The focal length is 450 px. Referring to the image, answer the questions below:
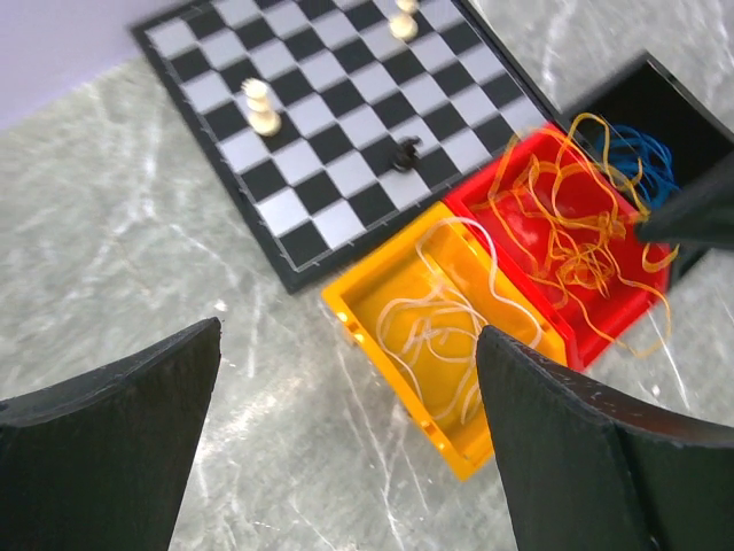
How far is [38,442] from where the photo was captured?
67 millimetres

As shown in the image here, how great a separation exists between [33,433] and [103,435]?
0.062 feet

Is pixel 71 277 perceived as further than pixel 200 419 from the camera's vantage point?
Yes

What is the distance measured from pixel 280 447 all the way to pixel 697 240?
0.328 metres

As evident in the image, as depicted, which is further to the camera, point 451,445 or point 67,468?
point 451,445

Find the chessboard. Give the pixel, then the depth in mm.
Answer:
[333, 103], 429 mm

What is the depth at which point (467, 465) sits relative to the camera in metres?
0.336

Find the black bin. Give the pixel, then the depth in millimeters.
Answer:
(642,86), 411 millimeters

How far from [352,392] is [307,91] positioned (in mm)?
285

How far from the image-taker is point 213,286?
403 millimetres

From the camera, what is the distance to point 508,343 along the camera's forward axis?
11.9cm

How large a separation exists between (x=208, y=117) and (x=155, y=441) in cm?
38.1

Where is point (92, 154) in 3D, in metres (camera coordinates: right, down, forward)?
(-0.262, -0.119, 0.427)

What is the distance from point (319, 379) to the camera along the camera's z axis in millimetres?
389

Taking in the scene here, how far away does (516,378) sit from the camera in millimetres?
108

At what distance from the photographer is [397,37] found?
450 millimetres

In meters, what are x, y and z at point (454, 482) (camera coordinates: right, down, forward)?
(0.075, 0.171, 0.374)

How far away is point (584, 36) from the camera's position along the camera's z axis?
492mm
